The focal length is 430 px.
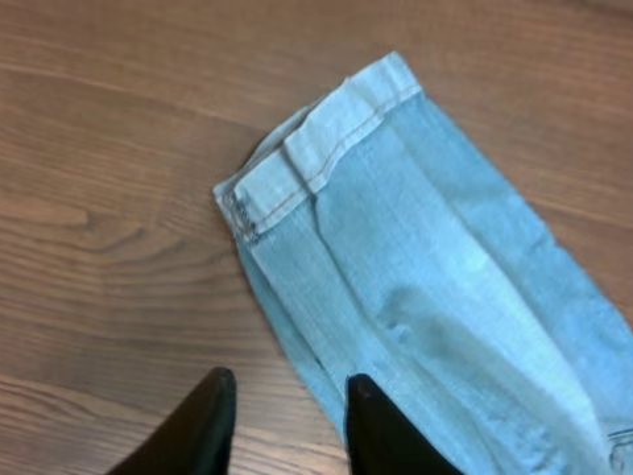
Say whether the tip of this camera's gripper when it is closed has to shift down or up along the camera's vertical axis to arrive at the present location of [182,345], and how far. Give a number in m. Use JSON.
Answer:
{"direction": "down", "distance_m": 0.042}

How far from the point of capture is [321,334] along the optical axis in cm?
30.9

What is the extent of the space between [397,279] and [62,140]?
256 mm

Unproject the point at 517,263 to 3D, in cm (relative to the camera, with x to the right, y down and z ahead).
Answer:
(15.1, 2.0, 33.0)

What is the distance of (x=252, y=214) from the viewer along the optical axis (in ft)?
0.995

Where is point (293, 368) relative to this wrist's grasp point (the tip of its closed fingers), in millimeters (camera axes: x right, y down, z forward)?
(-11, 61, 213)

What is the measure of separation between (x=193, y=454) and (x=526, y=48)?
0.371 metres

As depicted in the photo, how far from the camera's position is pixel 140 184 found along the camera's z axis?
29.6 cm

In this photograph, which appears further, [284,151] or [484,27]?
[484,27]

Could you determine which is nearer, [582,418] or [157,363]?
[157,363]

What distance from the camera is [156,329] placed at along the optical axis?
0.969 feet

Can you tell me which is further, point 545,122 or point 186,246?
point 545,122

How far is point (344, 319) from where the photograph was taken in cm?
31.2

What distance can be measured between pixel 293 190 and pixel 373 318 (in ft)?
0.358

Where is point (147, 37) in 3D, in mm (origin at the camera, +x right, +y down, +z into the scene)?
(-121, -142, 298)

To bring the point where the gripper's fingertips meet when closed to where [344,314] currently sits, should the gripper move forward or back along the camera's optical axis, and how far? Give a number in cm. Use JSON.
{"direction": "forward", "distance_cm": 21.7}

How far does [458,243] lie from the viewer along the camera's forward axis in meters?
0.322

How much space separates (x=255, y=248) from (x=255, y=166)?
0.192 feet

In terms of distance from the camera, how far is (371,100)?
311 mm

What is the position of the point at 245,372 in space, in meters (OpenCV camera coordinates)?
(-0.051, 0.097, 0.303)

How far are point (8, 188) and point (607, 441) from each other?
47.9 cm

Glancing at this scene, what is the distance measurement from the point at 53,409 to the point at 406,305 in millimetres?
259

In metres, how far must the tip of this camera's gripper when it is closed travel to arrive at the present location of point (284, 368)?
0.221

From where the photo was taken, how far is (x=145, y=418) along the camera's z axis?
0.293 metres

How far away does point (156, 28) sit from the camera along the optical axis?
29.9 centimetres
